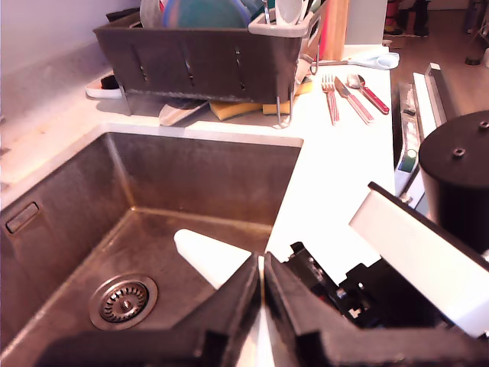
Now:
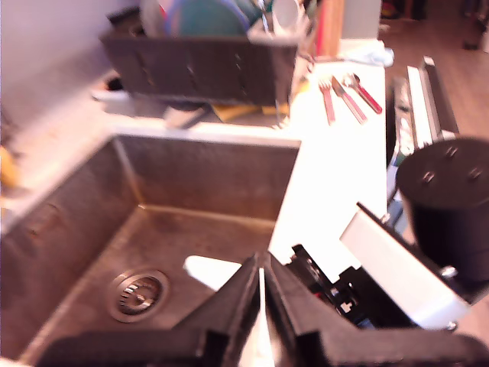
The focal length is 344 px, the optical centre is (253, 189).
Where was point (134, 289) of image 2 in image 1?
[119, 295]
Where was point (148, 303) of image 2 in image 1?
[134, 311]
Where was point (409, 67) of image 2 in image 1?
[414, 74]
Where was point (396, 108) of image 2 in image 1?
[402, 112]
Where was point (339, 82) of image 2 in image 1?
[343, 83]
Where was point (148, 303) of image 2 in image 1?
[134, 310]
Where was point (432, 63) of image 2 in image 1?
[439, 68]
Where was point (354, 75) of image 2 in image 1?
[358, 76]
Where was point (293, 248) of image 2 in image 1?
[292, 246]
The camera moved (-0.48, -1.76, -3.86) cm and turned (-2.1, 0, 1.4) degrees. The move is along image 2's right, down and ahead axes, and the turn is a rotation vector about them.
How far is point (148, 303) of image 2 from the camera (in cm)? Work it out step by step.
In image 1: (134, 311)
Lens distortion: small
Corrected for the turn = (134, 311) rotated by (2.1, 0, -1.4) degrees = (138, 300)
Disparity in x = 138 - 148 = -10 px
Pixels from centre = 138 - 253 = -115 px
Depth = (focal length * move right - pixels from centre * move ahead) / disparity = (344 * (-0.48) - (-115) * (-3.86)) / (-10) = (-165.12 - 443.9) / (-10) = -609.02 / (-10) = 60.9 cm
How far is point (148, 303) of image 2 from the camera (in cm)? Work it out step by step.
In image 1: (134, 310)
Lens distortion: small
Corrected for the turn = (134, 310) rotated by (2.1, 0, -1.4) degrees = (138, 299)
Disparity in x = 138 - 148 = -10 px
Pixels from centre = 138 - 253 = -115 px
Depth = (focal length * move right - pixels from centre * move ahead) / disparity = (344 * (-0.48) - (-115) * (-3.86)) / (-10) = (-165.12 - 443.9) / (-10) = -609.02 / (-10) = 60.9 cm
